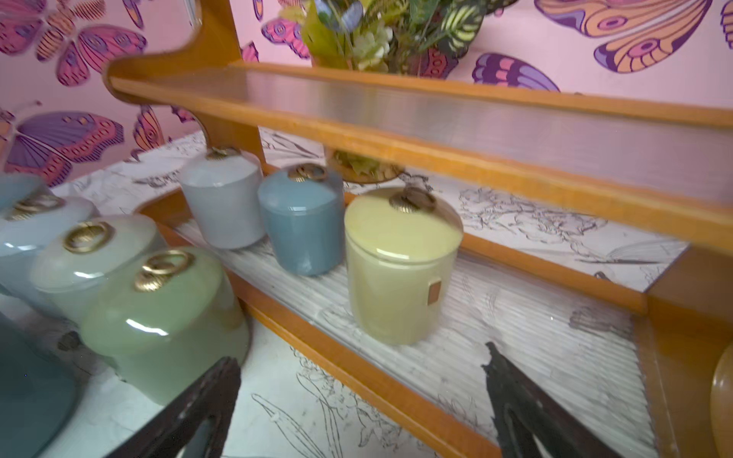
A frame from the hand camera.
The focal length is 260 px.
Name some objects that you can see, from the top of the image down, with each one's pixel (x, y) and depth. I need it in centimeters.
- potted flower plant: [405, 37], 37.5 cm
- white ceramic jar: [220, 187], 23.5 cm
- light blue ceramic jar: [302, 205], 21.0 cm
- yellow ceramic jar: [402, 245], 15.5 cm
- white ceramic jar: [71, 271], 16.6 cm
- green ceramic jar: [162, 320], 14.1 cm

